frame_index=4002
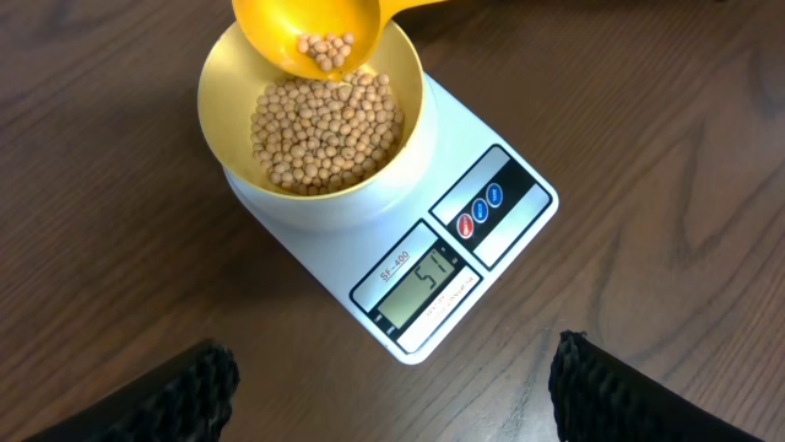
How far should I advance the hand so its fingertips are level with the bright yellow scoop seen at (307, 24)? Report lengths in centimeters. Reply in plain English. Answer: Close to 18.6 centimetres.
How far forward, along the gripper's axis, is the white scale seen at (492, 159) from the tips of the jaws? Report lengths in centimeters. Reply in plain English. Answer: 18.8 centimetres ahead.
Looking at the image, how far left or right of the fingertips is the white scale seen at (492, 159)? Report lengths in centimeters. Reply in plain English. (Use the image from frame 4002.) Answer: For the white scale seen at (492, 159): 6.5 centimetres right.
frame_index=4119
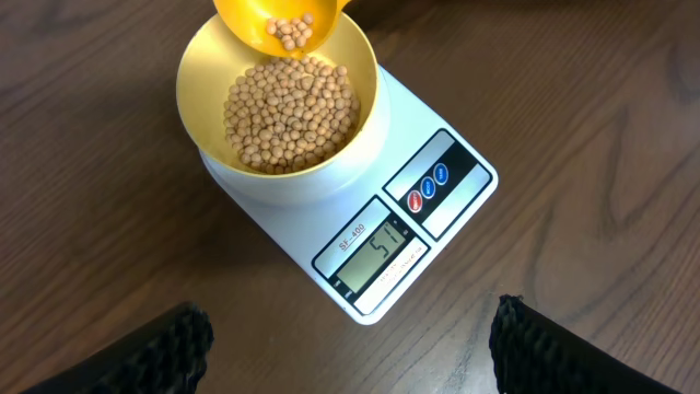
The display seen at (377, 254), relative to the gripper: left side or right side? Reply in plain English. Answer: Right, no doubt.
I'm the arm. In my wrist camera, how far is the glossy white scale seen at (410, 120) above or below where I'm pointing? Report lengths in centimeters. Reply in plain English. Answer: Roughly 0.6 centimetres up.
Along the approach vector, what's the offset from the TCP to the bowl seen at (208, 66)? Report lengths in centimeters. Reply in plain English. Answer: Approx. 17.0 centimetres.
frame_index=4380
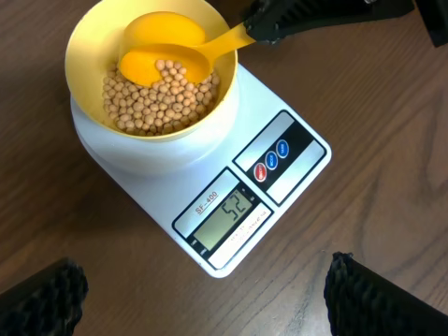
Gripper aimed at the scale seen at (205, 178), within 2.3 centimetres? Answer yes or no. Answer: No.
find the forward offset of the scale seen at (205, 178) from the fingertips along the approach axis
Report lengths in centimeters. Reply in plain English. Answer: 15.4 centimetres in the pointing direction.
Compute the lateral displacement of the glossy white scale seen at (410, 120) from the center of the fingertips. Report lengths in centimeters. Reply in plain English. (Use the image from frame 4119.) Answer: Something like 4.4 centimetres right.
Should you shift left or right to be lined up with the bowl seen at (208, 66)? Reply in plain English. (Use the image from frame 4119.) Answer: Left!
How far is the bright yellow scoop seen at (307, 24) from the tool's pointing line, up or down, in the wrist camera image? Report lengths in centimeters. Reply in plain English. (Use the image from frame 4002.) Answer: 7.3 centimetres up.
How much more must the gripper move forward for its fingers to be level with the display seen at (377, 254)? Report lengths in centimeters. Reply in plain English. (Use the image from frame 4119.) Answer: About 13.6 centimetres, forward only.
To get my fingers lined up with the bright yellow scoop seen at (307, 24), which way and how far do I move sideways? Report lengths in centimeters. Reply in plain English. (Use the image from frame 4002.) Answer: I'd say 5.1 centimetres left.
